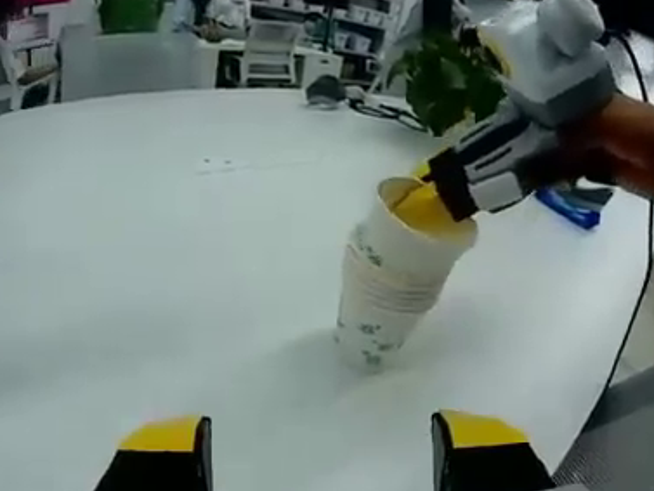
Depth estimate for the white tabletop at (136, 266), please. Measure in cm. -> approx. 34.1 centimeters
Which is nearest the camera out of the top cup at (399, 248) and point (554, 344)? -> the top cup at (399, 248)
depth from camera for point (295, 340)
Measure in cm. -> approx. 30.7 centimeters
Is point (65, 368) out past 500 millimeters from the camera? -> no
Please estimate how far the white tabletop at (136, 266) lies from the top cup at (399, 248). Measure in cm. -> approx. 27.0 centimeters
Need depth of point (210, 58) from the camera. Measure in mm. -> approx. 2526 millimeters
